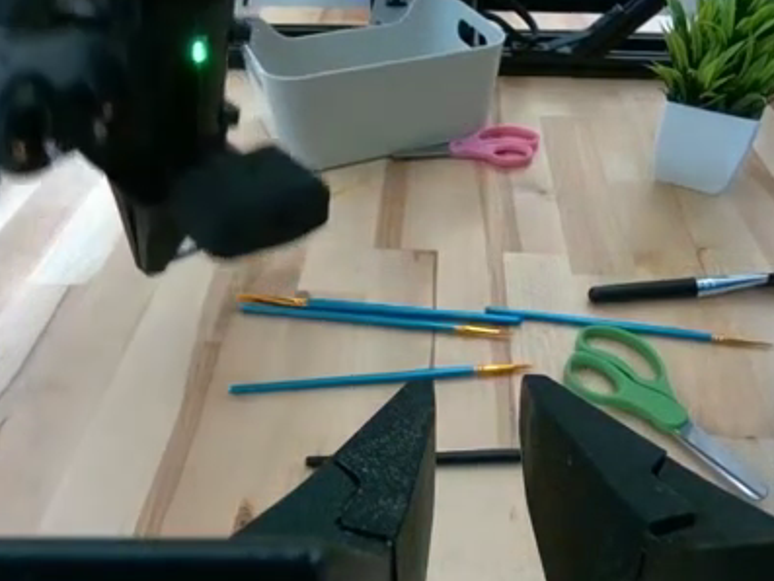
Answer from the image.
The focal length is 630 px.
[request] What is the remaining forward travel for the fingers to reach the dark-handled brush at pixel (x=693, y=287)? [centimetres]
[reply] Looks like 27.5 cm.
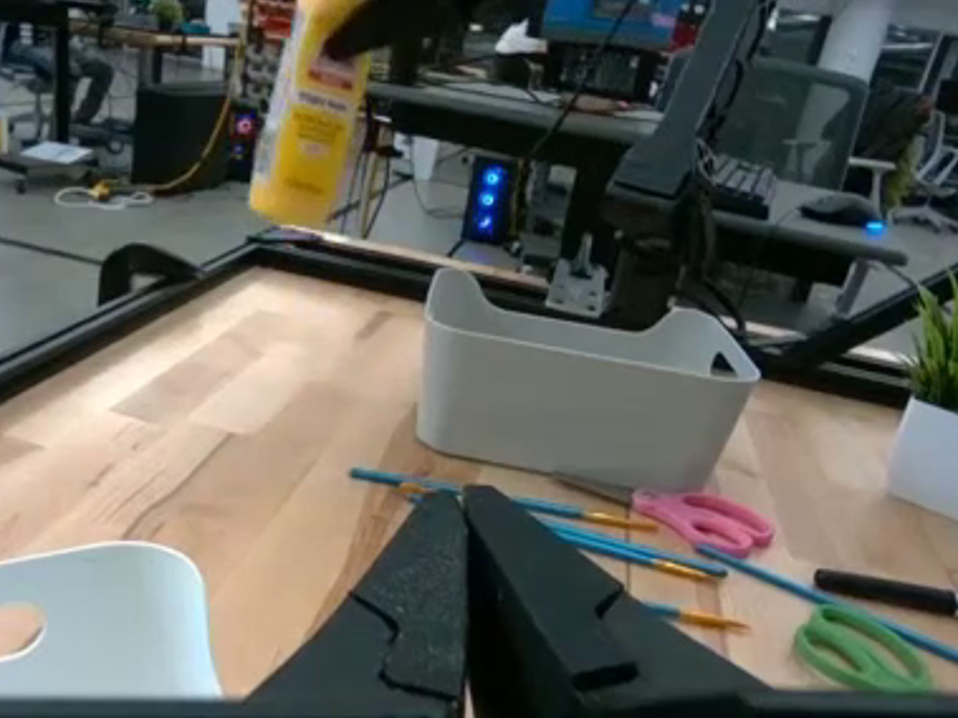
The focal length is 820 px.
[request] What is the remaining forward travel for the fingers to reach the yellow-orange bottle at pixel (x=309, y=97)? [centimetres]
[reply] Looks like 40.2 cm.
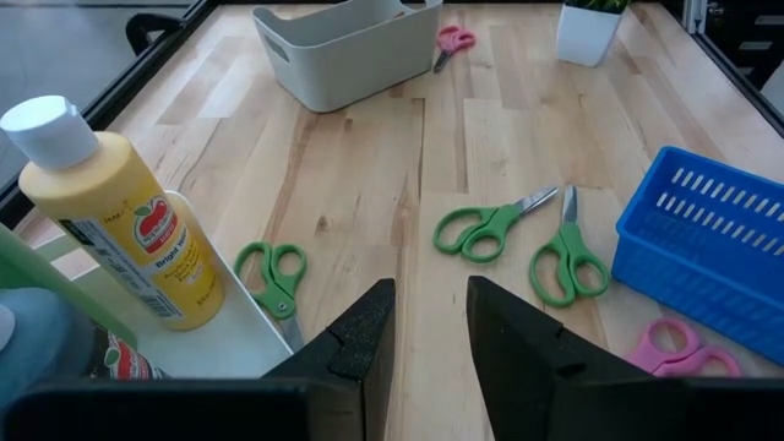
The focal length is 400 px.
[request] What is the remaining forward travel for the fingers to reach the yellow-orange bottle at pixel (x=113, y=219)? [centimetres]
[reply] Looks like 8.3 cm.
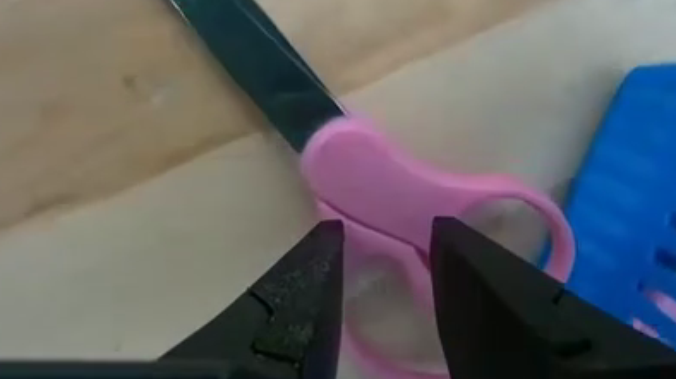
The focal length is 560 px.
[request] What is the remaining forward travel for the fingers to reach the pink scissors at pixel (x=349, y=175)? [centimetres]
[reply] Looks like 0.6 cm.
